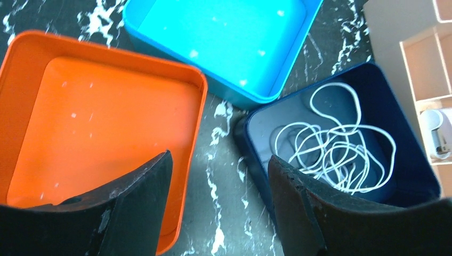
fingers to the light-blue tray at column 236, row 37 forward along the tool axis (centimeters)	20.6
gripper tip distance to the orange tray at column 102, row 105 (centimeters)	18.5
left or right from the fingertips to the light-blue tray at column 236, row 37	right
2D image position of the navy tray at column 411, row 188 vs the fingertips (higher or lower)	lower
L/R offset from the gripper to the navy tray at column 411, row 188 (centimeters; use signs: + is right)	24.5
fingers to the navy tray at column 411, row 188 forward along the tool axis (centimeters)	4.7
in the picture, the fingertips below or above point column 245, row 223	above
